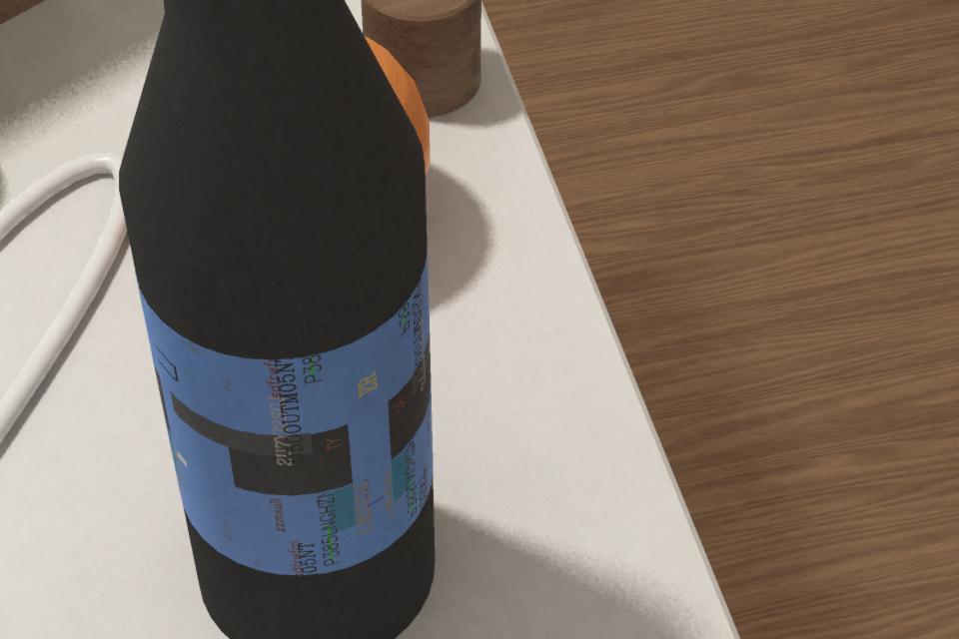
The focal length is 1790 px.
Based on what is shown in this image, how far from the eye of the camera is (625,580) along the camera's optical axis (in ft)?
1.480

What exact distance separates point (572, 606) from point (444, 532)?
0.129 ft

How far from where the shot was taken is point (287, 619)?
41.8 centimetres

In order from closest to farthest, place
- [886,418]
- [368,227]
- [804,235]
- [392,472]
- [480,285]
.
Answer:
[368,227] → [392,472] → [480,285] → [886,418] → [804,235]

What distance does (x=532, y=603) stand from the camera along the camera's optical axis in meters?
0.446

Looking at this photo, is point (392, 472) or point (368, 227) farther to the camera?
point (392, 472)

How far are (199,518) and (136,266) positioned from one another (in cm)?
7.6

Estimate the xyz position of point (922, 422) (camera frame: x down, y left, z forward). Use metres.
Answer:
(0.096, -0.412, 1.661)

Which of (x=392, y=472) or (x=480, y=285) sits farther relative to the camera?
(x=480, y=285)

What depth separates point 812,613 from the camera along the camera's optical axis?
4.994 feet

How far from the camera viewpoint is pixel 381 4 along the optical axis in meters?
0.541

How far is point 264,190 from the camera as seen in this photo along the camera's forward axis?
0.323 metres

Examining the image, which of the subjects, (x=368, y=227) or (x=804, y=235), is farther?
(x=804, y=235)

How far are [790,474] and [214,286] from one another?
1336 millimetres

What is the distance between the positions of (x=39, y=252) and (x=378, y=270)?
0.706 ft

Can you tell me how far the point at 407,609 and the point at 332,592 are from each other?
3.0 cm

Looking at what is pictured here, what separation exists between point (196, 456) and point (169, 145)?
0.279 ft

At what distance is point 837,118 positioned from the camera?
1.943 m

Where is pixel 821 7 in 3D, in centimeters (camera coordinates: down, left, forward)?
(-36.2, -39.7, 207.1)

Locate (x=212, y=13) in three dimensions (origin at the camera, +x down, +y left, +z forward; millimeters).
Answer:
(-52, 46, 304)

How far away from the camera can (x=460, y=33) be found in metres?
0.546

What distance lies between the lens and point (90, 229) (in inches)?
21.00

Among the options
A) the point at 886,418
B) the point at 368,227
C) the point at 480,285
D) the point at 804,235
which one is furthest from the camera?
the point at 804,235
